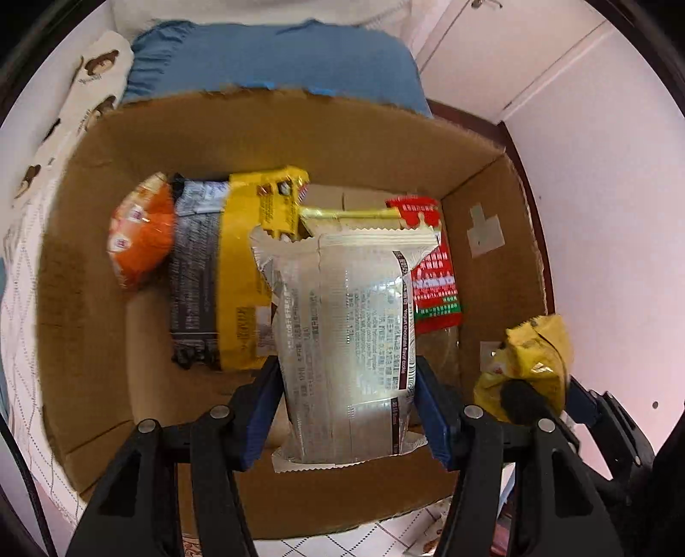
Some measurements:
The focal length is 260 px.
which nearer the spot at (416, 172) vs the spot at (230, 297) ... the spot at (230, 297)
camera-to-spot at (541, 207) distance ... 1.245 m
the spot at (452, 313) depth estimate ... 0.211 m
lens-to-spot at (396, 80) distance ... 0.705 m
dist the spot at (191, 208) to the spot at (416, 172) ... 0.171 m
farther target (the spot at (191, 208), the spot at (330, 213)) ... the spot at (330, 213)
